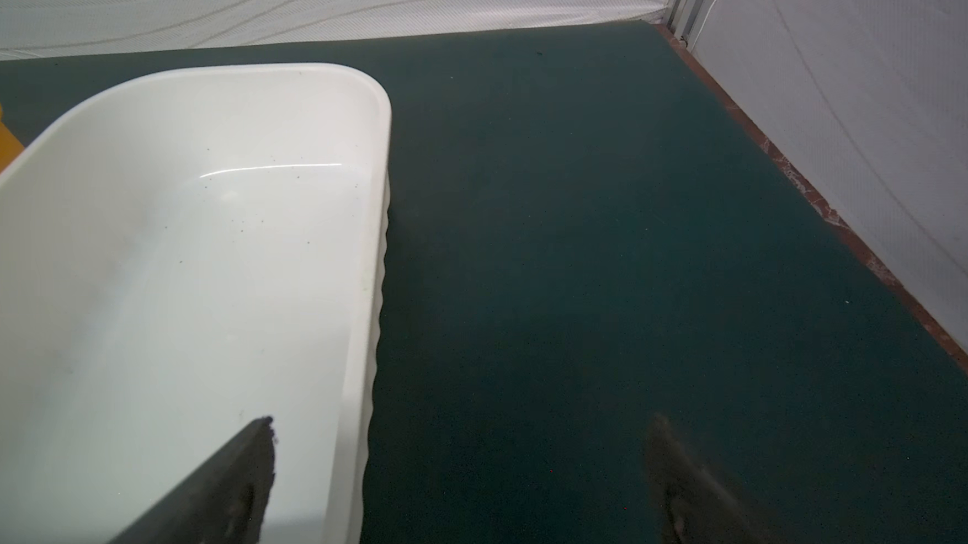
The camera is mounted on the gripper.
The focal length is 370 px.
1. Whether the white tub at (199,251) is to the gripper's right.
A) No
B) Yes
A)
2. depth of the white tub at (199,251)
A) 13.7 cm
B) 8.9 cm
C) 20.9 cm
C)
